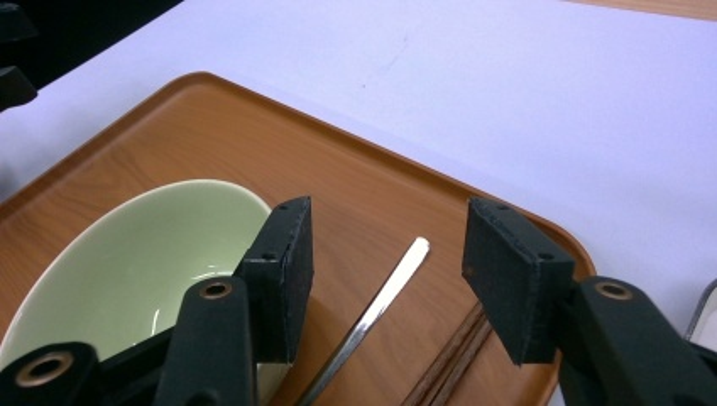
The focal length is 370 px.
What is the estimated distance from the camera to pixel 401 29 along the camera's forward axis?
1.118 ft

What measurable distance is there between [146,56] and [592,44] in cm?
45.4

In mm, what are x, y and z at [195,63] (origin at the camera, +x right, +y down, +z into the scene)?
(-173, -150, 390)

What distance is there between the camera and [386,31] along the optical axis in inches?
13.57

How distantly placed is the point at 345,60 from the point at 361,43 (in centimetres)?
2.8

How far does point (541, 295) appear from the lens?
0.238 feet

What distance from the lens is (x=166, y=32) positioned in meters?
0.45

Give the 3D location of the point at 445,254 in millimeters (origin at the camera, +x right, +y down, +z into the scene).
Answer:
(48, 27, 196)

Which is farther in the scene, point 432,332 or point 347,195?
point 347,195

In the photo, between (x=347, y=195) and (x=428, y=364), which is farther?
(x=347, y=195)

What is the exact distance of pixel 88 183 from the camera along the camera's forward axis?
0.30 metres

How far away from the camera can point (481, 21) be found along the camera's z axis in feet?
1.05

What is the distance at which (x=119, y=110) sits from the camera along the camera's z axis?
0.37 metres

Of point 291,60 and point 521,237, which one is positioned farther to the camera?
point 291,60

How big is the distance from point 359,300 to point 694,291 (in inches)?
6.02

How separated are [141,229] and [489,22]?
313mm

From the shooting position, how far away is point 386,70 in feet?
1.01

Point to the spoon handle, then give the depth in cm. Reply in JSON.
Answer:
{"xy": [384, 293], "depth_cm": 19.1}
